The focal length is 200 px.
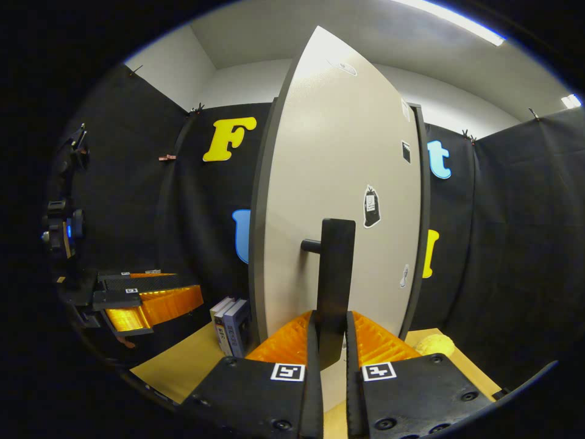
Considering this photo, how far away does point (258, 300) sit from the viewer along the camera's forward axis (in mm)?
140

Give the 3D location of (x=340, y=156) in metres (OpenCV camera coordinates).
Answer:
(0.050, -0.077, 0.194)

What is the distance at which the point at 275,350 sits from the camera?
3.37 inches

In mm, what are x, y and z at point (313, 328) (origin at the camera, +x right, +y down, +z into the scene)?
(11, 84, 113)

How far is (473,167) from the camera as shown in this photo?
816mm

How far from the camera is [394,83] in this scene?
0.975 metres

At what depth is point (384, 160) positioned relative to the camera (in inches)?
9.89

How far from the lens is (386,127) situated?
0.859ft

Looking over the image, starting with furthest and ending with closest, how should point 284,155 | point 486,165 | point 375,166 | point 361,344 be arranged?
point 486,165
point 375,166
point 284,155
point 361,344

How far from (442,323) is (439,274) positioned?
43.1cm

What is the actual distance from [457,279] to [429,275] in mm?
234

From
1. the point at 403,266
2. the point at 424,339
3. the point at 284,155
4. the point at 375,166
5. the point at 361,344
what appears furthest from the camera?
the point at 424,339

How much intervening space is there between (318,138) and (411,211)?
0.253 m

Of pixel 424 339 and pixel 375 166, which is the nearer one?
pixel 375 166

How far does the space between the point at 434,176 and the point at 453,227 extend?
1.168 feet

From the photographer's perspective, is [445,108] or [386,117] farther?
[445,108]

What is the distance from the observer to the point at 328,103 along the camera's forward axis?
0.600 ft

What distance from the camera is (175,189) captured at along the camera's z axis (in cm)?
98.1

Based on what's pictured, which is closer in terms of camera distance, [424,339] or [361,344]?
[361,344]

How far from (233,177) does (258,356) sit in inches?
38.39

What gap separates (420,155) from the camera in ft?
1.143

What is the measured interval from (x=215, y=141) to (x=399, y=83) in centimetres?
140.0

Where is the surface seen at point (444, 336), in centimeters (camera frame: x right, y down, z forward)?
(55.9, 52.7, 44.8)
